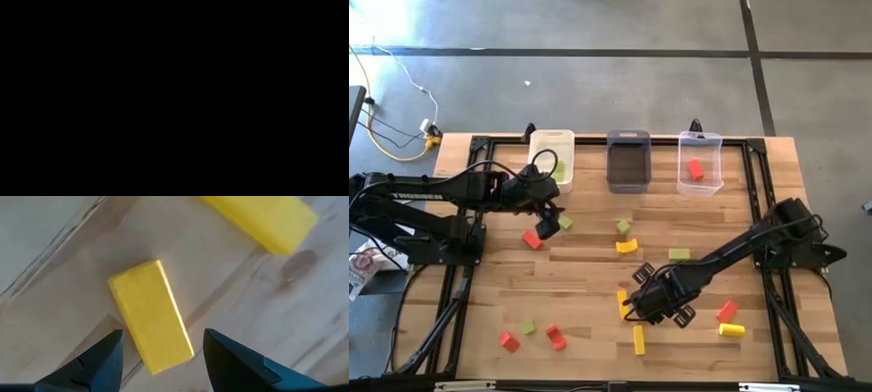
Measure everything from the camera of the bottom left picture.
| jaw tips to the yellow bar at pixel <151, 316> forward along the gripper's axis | 0.6 in |
